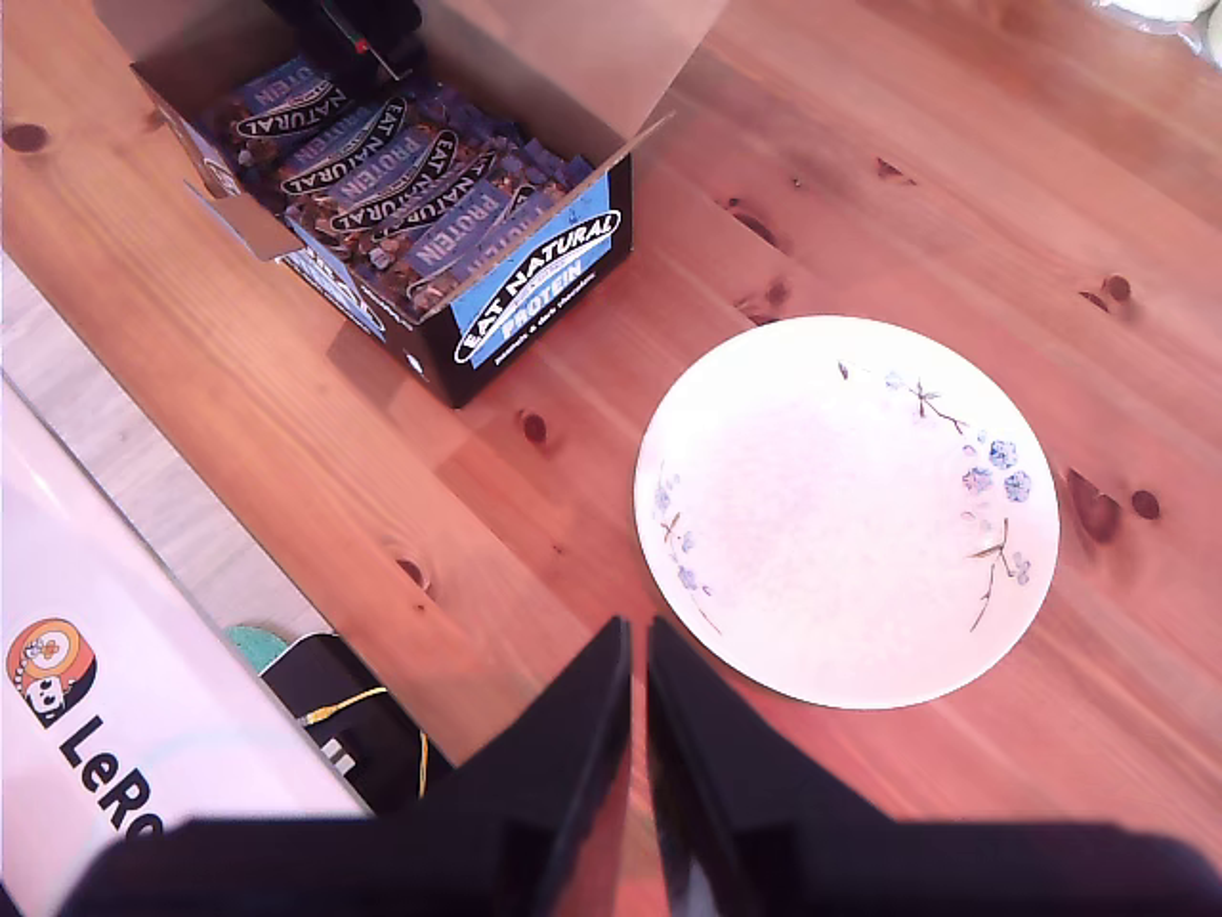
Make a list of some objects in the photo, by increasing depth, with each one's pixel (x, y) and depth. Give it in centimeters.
1. white floral plate: [842, 511], 42.9 cm
2. cardboard snack box: [583, 77], 43.1 cm
3. protein bar: [415, 255], 46.0 cm
4. protein bar: [264, 119], 49.6 cm

